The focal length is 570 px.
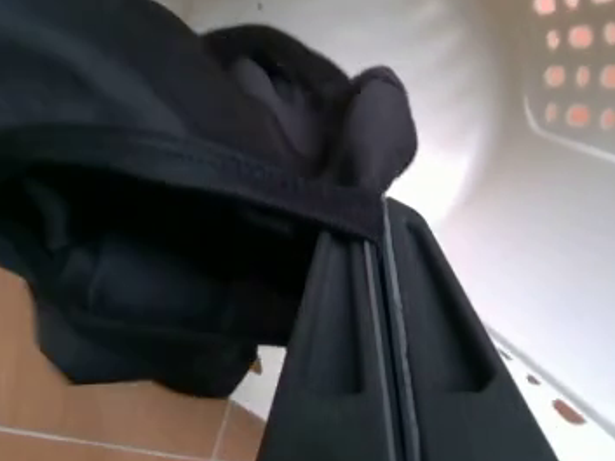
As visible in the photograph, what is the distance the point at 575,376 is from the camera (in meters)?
0.36

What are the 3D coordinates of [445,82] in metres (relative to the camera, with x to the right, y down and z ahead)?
(0.132, -0.140, 0.533)

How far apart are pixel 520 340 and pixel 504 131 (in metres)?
0.21

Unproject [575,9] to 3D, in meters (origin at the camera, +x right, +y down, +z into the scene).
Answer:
(0.209, -0.172, 0.431)

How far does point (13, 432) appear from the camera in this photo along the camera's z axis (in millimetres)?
568

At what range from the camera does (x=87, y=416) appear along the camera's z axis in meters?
0.58

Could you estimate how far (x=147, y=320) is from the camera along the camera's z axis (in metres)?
0.20

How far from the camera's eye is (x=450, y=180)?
0.55 meters

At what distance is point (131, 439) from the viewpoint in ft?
1.94

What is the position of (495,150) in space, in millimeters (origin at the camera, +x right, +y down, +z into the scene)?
(179, -75, 528)

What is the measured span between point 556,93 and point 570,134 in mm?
38

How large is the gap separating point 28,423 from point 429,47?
21.09 inches

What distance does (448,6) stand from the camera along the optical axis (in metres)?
0.50

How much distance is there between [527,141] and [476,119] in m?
0.06

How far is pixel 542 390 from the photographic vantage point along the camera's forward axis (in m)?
0.36

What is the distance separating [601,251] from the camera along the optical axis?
0.40 metres
